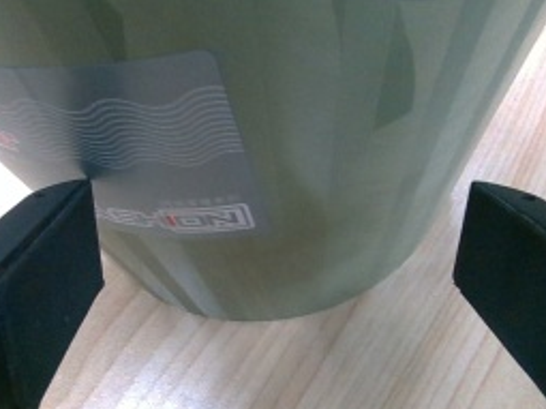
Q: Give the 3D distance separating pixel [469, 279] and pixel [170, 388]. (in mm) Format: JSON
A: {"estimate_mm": 110}
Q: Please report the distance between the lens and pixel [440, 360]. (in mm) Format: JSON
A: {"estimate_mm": 158}
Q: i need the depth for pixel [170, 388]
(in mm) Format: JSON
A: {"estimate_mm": 161}
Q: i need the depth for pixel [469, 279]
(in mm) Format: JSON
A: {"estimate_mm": 105}
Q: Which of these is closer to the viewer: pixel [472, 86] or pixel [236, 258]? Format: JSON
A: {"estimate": "pixel [472, 86]"}
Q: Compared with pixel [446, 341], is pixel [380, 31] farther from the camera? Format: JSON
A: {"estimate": false}
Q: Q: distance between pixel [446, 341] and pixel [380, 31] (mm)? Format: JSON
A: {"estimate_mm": 124}
